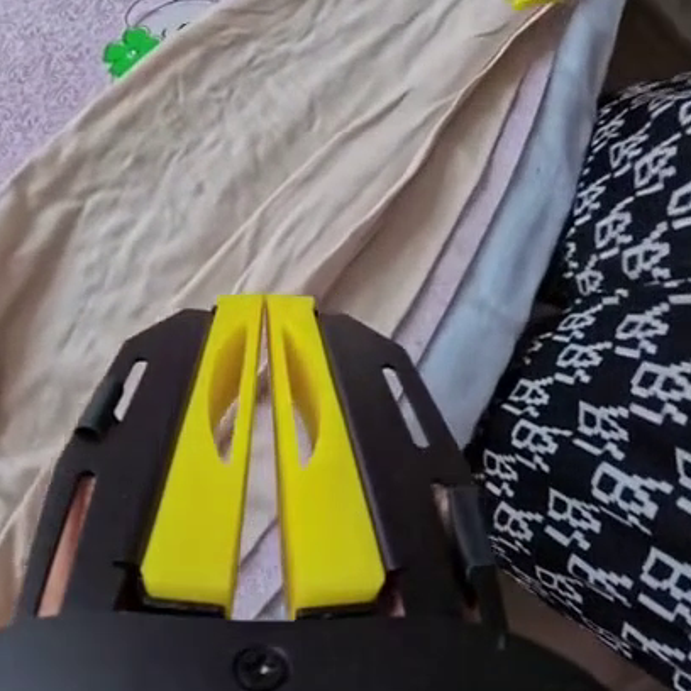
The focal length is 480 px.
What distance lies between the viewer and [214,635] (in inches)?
2.02

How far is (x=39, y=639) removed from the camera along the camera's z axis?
4.5 centimetres

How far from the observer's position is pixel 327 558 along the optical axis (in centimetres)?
6.9

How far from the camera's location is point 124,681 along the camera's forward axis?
0.04 metres

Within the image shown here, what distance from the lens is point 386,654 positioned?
53 mm

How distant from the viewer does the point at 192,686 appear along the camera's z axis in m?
0.05

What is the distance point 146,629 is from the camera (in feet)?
0.16

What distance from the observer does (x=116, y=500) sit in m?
0.07

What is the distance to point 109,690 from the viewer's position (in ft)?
0.14
